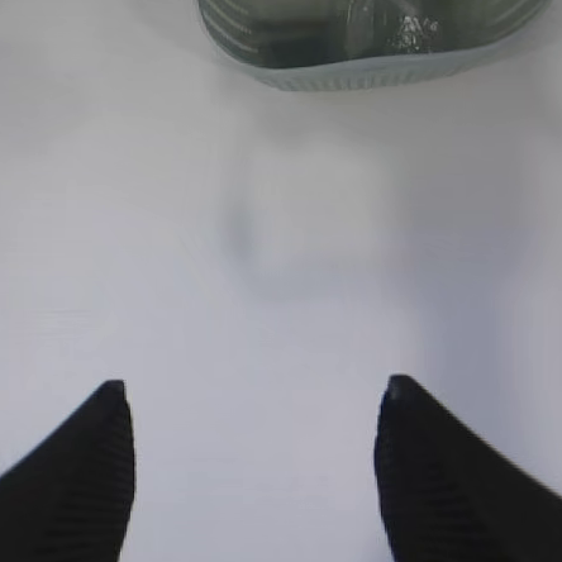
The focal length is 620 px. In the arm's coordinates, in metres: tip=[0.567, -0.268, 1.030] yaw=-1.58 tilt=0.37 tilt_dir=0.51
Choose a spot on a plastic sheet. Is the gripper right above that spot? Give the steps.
Plastic sheet: at (387, 23)
Spot straight below the gripper: (321, 266)
Offset right in the image ≈ 0.033 m
Offset up in the image ≈ 0.127 m
Image right, in the arm's axes = (cos(yaw), sin(yaw)) = (cos(-1.58), sin(-1.58)) = (-0.009, -1.000)
Image up, in the arm's axes = (-sin(yaw), cos(yaw)) = (1.000, -0.009)
Move = offset right × image right + offset up × image up = 0.033 × (-0.009, -1.000) + 0.127 × (1.000, -0.009) = (0.127, -0.034) m
Target = tip + move = (0.567, -0.268) + (0.127, -0.034) = (0.694, -0.302) m
Distance to move = √(0.127² + (-0.034)²) = 0.131 m
Lined up (within 0.02 m)? 0.131 ≥ 0.02, so no
